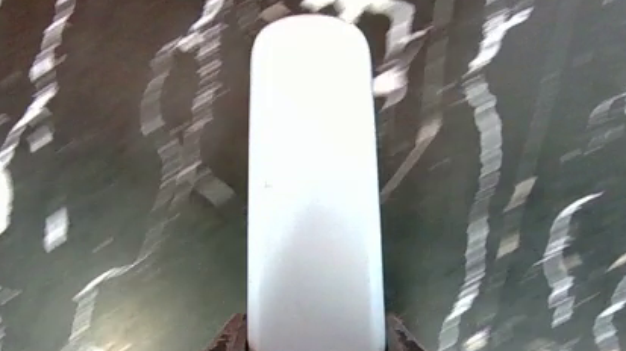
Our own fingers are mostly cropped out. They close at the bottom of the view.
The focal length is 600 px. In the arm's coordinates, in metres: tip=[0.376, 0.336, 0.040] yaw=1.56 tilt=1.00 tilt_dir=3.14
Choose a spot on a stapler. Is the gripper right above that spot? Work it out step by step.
Stapler: at (313, 177)
Going straight down, the gripper lands at: (320, 336)
Gap right in the picture ≈ 0.000 m
Gap up in the picture ≈ 0.033 m
Picture right, in the arm's axes = (cos(yaw), sin(yaw)) = (cos(1.56), sin(1.56)) = (0.011, 1.000)
Picture up, in the arm's axes = (-sin(yaw), cos(yaw)) = (-1.000, 0.011)
Move = gap right × picture right + gap up × picture up = 0.000 × (0.011, 1.000) + 0.033 × (-1.000, 0.011) = (-0.033, 0.000) m
Goal = tip + move = (0.376, 0.336) + (-0.033, 0.000) = (0.343, 0.336) m
Distance to move = √((-0.033)² + 0.000²) = 0.033 m
Lined up (within 0.02 m)? 0.033 ≥ 0.02, so no
